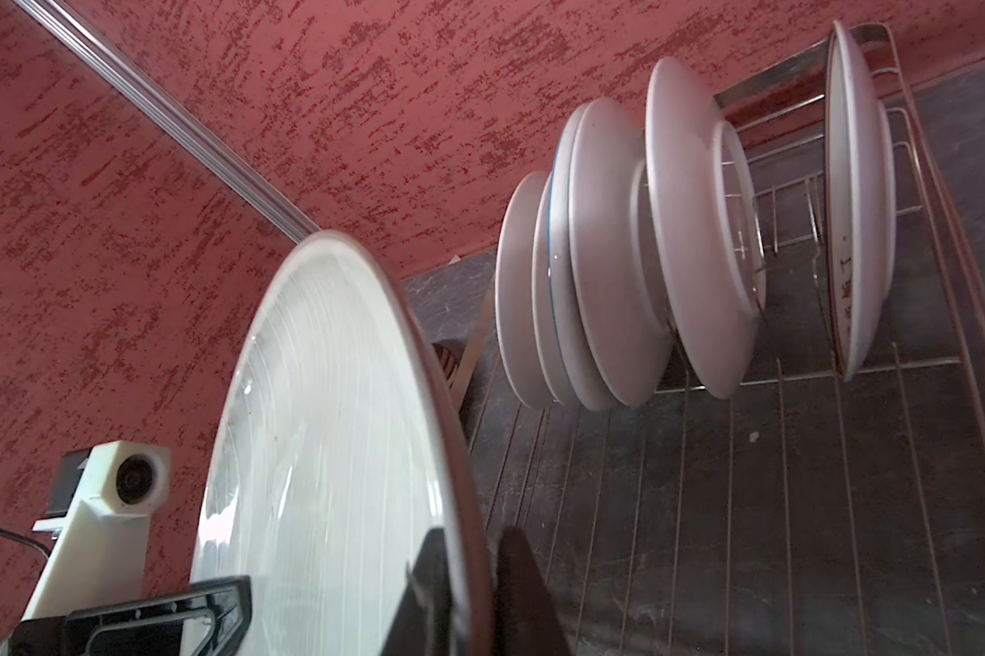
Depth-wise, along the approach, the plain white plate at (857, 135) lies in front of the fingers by 16 centimeters.
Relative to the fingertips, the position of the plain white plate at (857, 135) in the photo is higher.
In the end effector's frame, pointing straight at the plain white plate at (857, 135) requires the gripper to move up.
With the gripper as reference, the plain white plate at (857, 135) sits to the right.
